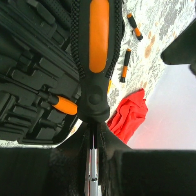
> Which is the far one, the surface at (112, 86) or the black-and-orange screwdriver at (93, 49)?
Of the surface at (112, 86) and the black-and-orange screwdriver at (93, 49), the more distant from the viewpoint is the surface at (112, 86).
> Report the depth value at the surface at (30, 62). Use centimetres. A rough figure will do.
The surface at (30, 62) has a depth from the camera of 23cm.
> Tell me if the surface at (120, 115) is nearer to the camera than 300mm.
No.
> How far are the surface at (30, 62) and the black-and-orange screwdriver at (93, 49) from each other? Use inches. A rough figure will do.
The black-and-orange screwdriver at (93, 49) lies at a distance from the surface at (30, 62) of about 7in.
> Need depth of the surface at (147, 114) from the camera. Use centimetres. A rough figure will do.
Measured from the camera, the surface at (147, 114) is 72cm away.
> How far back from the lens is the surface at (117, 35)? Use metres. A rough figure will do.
The surface at (117, 35) appears at a camera distance of 0.09m.
